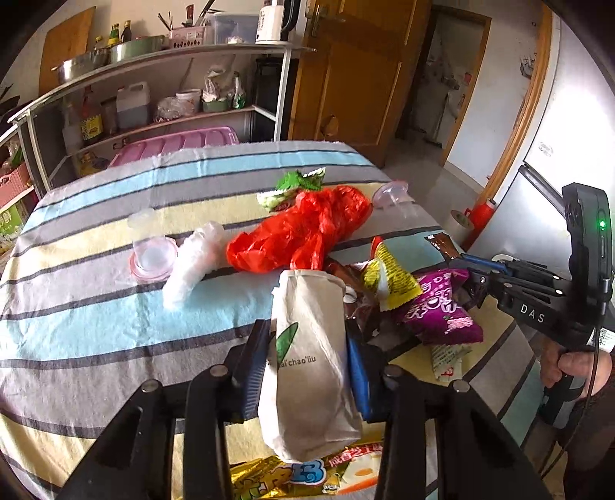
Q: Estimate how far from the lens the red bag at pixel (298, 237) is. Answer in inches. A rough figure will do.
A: 6 in
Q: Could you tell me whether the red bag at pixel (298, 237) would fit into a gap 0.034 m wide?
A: no
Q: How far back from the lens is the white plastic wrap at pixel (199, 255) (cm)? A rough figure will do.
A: 15 cm
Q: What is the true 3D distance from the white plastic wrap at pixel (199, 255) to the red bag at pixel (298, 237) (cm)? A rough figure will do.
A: 7 cm
